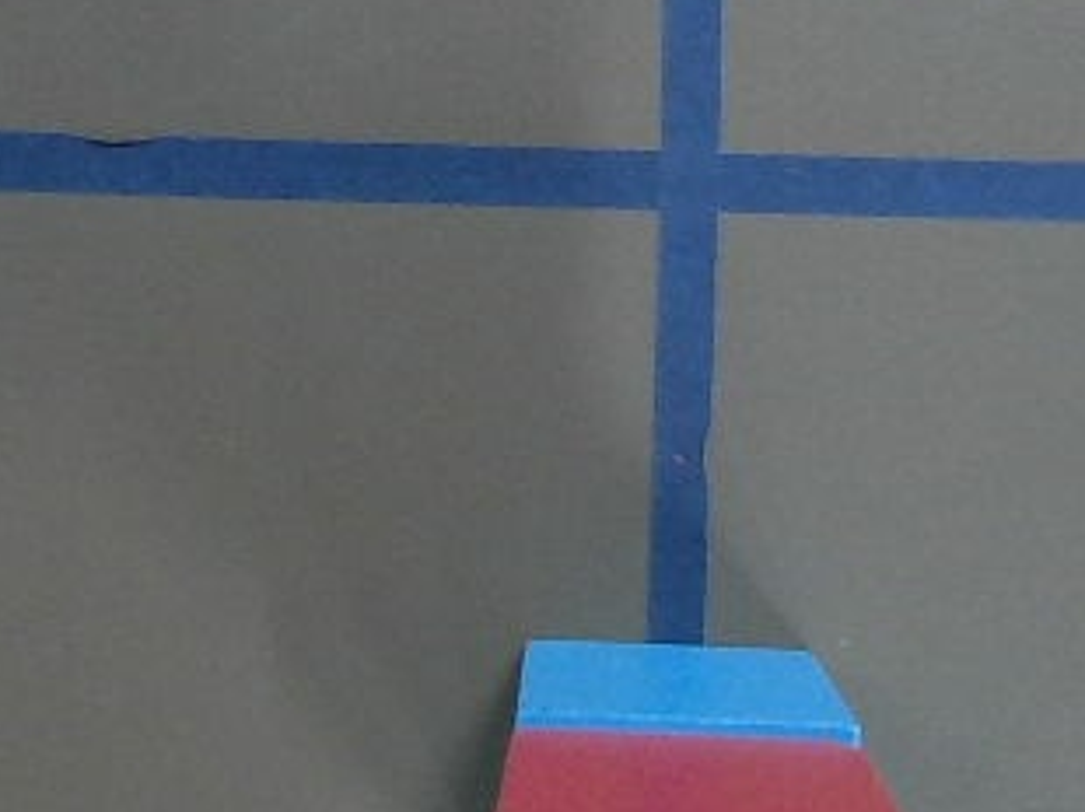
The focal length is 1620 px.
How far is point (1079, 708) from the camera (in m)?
0.281
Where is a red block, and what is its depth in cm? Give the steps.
Location: (593, 796)
Endpoints: (499, 810), (880, 781)
Apparent span = sqrt((880 - 499)^2 + (810 - 781)^2) = 382 px
Actual span ≈ 5.1 cm
Distance from the camera = focal length * actual span / apparent span = 1620 * 5.1 / 382 = 21.6 cm
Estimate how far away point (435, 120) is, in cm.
27.3
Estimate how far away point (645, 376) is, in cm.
27.6
